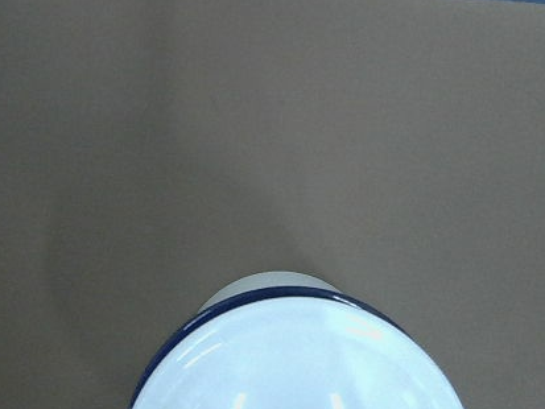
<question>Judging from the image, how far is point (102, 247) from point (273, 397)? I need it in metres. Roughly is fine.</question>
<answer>That's roughly 0.15 metres.</answer>
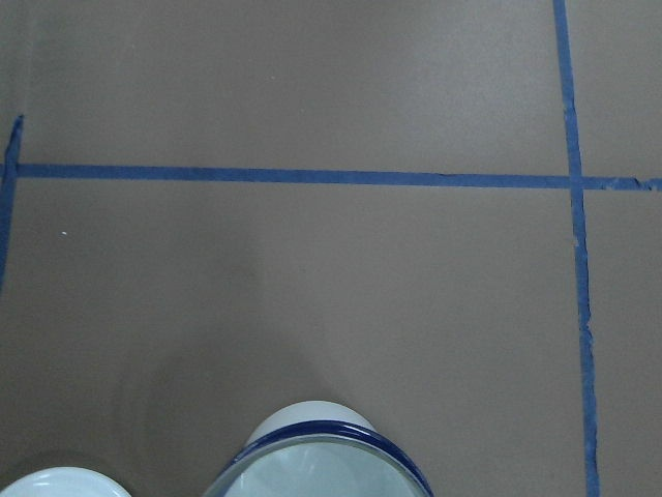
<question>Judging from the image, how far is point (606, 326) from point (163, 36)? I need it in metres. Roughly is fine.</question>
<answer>That's roughly 0.37 metres.</answer>
